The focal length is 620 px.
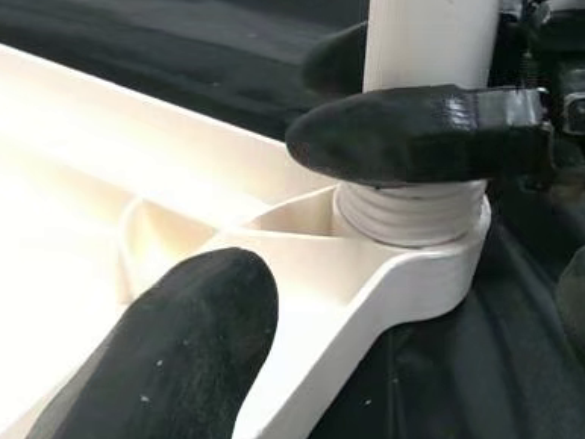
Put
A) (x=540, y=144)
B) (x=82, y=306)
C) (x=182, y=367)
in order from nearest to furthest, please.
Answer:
(x=182, y=367) < (x=540, y=144) < (x=82, y=306)

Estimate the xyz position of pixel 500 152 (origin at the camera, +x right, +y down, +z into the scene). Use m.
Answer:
(0.055, -0.018, 0.158)

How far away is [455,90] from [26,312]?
15.9 centimetres

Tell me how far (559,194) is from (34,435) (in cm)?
15.3

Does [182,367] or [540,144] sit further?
[540,144]

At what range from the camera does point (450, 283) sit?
0.209 m

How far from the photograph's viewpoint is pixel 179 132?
24.2 centimetres

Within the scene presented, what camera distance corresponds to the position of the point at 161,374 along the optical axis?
0.215 feet

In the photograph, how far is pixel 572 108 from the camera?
0.155 m

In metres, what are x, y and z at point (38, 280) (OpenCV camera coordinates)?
(-0.089, 0.022, 0.228)

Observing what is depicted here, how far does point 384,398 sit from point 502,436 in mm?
39

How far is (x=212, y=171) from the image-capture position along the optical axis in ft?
0.790

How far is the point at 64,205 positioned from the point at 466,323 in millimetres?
163

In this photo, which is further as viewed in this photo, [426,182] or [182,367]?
[426,182]

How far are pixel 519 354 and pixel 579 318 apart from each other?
132 millimetres

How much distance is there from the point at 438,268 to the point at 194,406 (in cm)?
14.7

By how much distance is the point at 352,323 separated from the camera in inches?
6.73

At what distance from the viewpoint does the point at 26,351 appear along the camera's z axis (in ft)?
0.676

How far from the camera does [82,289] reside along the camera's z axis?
22.1 centimetres

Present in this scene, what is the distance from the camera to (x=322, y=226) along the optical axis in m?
0.220

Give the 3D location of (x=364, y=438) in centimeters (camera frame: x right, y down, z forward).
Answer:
(2.2, 6.8, 18.6)

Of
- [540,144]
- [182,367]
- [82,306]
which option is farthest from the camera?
[82,306]
